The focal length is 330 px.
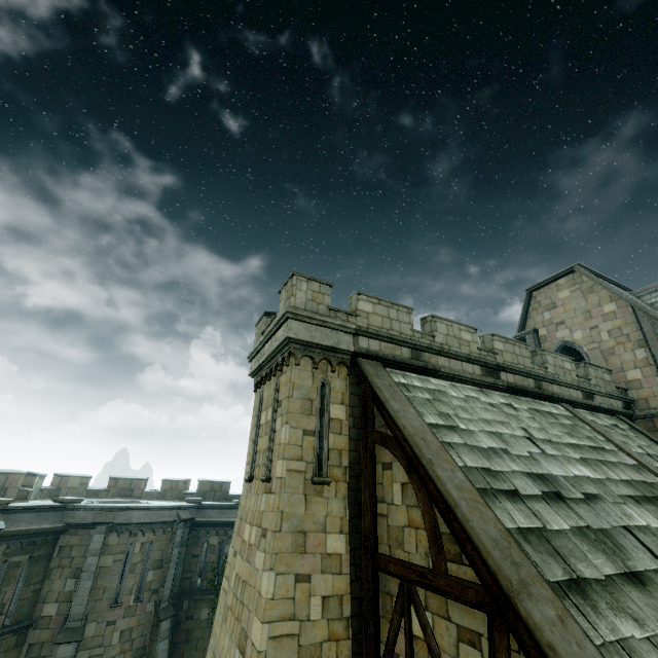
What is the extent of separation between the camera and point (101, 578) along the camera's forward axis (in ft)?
51.4

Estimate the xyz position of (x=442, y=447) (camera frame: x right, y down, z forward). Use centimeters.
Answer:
(238, 248, 688)

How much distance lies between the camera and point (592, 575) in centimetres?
539

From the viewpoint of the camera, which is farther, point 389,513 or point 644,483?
point 644,483

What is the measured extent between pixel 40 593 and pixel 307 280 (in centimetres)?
1896

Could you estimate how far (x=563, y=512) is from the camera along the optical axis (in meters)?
6.66

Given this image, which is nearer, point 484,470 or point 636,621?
point 636,621

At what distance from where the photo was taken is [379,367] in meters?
9.48

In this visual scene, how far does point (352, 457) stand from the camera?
331 inches

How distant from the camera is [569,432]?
1088cm

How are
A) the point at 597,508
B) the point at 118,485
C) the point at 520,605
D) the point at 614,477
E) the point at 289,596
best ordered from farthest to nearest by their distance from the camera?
1. the point at 118,485
2. the point at 614,477
3. the point at 597,508
4. the point at 289,596
5. the point at 520,605

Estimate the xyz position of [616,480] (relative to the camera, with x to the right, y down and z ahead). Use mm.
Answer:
(7806, 4120, 8938)

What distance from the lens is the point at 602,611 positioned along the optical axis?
4.82 metres

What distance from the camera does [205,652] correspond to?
18.0 m

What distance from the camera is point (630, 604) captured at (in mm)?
5137

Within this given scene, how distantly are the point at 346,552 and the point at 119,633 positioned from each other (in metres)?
16.0

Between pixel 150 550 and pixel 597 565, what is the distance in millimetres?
19730

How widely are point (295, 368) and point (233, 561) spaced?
547 centimetres

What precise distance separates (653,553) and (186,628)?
2200cm

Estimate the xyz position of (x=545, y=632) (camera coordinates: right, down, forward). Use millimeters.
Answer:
(2631, 3694, 4000)

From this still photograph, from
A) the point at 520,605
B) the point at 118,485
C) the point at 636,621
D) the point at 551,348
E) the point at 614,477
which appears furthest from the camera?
the point at 118,485

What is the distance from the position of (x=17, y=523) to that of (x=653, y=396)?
2874 centimetres

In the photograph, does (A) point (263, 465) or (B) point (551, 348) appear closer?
(A) point (263, 465)
